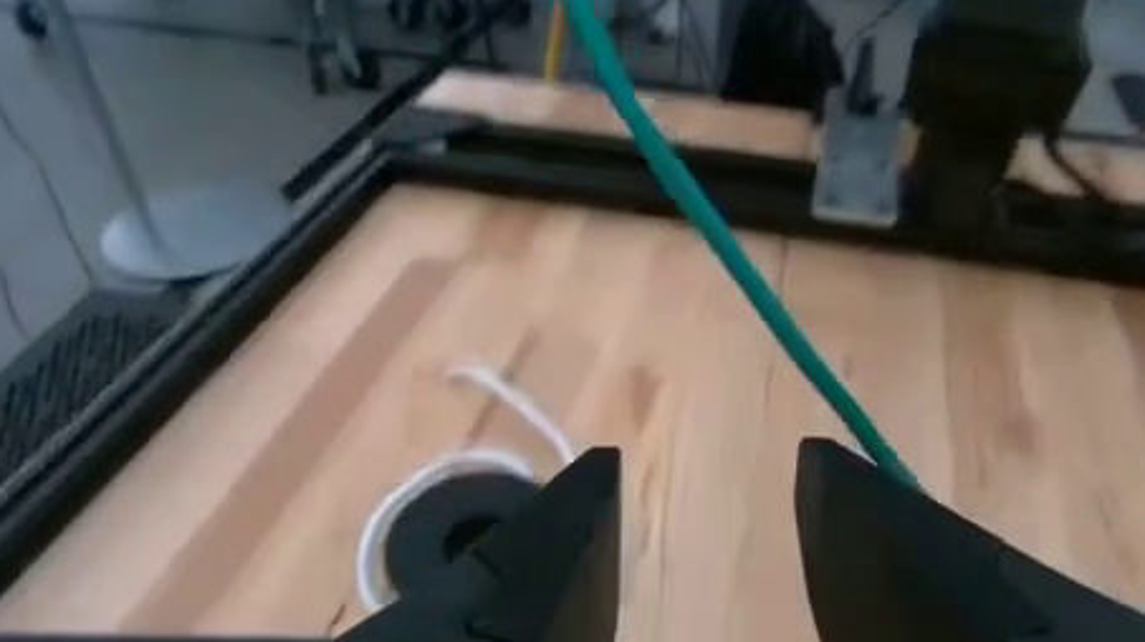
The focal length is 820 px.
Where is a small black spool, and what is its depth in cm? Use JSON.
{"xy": [473, 499], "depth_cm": 31.0}
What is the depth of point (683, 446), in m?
0.38
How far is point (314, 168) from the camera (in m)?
2.09
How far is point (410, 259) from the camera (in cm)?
49.0
